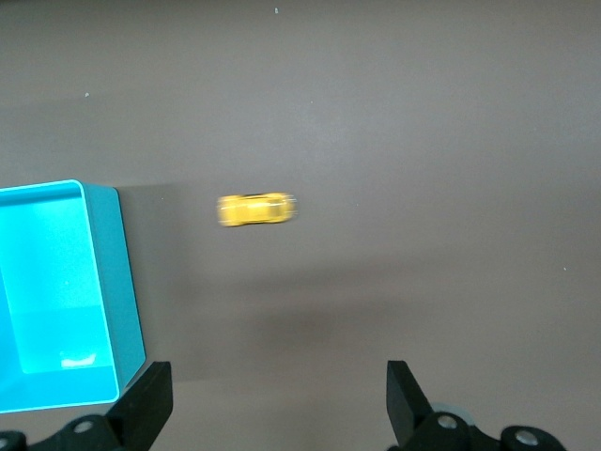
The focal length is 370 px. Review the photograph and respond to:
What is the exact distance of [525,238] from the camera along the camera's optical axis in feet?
1.882

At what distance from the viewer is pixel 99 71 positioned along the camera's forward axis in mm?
568

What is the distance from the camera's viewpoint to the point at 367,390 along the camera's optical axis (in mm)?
615

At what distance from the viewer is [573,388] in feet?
1.971

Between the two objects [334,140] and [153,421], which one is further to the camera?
[334,140]

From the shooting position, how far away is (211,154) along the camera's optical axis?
577mm

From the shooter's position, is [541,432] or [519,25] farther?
[519,25]

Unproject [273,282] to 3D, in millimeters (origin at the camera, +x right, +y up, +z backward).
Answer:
(-49, -87, -599)

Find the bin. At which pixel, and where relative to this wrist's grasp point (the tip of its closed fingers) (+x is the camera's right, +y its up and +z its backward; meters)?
(102,281), offset (-0.272, -0.011, -0.345)

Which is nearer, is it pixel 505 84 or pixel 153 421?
pixel 153 421

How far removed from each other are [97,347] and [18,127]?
384 millimetres

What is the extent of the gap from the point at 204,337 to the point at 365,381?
283mm

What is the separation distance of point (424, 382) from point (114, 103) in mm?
683

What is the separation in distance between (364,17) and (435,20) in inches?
4.13

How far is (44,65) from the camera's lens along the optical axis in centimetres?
57.0

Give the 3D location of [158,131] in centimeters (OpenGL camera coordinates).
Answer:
(-23.0, 15.6, -57.5)

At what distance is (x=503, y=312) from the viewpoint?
59.0 centimetres

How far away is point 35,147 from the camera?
58.6cm
